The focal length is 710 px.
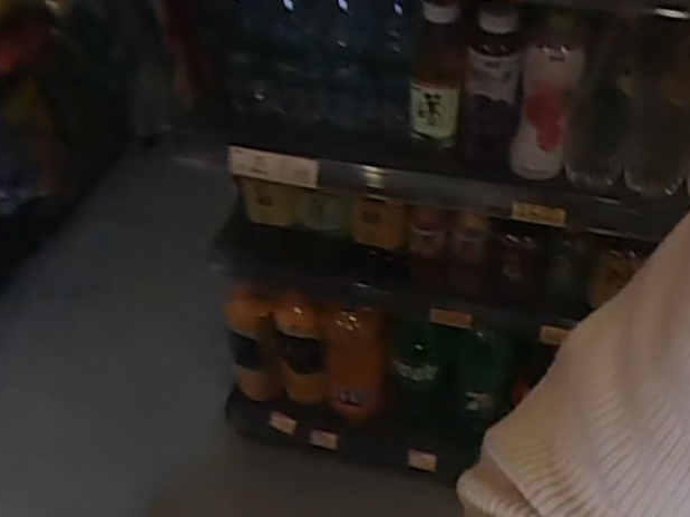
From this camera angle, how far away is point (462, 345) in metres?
1.08

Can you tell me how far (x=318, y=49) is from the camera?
0.88 meters

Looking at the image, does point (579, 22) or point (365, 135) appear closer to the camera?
point (579, 22)

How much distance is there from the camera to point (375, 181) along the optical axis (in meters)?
0.89

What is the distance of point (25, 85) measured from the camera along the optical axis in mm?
1581

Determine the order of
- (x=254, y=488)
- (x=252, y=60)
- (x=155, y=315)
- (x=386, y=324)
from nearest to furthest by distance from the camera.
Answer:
(x=252, y=60) → (x=386, y=324) → (x=254, y=488) → (x=155, y=315)

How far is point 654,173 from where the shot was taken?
0.78 meters

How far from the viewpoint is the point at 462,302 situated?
102.1 cm

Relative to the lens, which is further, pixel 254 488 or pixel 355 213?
pixel 254 488

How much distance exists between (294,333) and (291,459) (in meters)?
0.30

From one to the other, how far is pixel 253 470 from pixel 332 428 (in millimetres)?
193

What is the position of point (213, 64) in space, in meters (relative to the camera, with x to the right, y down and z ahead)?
(-0.174, -0.257, 0.946)

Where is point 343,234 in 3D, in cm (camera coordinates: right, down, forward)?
(-0.2, -3.4, 102.1)

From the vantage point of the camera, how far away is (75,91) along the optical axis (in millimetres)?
1675

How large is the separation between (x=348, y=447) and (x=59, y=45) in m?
1.08

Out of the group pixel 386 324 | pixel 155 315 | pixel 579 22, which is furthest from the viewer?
pixel 155 315

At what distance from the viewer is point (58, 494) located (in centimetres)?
149.7

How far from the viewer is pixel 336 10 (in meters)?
0.84

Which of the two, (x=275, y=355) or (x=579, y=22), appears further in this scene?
(x=275, y=355)

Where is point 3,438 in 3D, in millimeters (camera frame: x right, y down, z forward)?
(-747, 394, 1571)

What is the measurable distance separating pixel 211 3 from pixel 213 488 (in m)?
0.91

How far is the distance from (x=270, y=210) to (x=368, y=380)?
35.6 cm

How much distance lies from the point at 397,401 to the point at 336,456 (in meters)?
0.20
